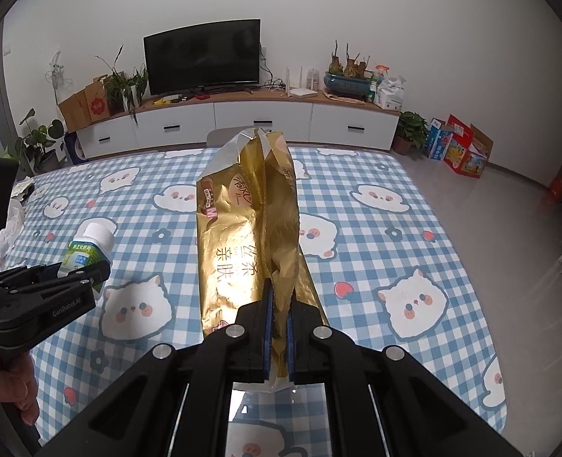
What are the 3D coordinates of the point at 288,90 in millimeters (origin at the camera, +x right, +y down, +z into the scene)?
(44, -826, 1223)

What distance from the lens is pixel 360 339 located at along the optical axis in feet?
0.709

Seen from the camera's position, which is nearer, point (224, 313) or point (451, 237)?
point (224, 313)

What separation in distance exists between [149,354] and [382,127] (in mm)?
1566

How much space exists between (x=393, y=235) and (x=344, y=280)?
0.389 feet

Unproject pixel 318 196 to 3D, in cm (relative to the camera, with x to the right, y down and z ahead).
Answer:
(6.2, -5.1, 37.3)

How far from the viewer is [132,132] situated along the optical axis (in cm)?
121.0

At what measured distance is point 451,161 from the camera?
149.5cm

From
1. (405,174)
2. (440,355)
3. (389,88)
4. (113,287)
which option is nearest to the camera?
(440,355)

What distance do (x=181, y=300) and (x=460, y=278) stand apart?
1.256ft

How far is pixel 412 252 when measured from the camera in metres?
0.300

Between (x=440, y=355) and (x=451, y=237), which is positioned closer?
(x=440, y=355)

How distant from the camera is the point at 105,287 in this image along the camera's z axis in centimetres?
23.5

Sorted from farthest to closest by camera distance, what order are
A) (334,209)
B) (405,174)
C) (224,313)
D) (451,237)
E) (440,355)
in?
(451,237)
(405,174)
(334,209)
(440,355)
(224,313)

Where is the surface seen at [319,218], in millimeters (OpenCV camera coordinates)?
(56, -14, 338)

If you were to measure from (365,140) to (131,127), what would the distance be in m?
1.527

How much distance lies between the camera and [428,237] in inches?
12.70

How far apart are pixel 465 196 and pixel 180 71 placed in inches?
82.16

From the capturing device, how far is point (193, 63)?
1.071m

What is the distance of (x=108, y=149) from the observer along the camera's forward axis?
126.9cm

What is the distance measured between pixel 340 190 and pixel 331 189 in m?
0.015

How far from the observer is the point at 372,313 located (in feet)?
0.778

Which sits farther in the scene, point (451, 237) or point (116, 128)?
point (116, 128)
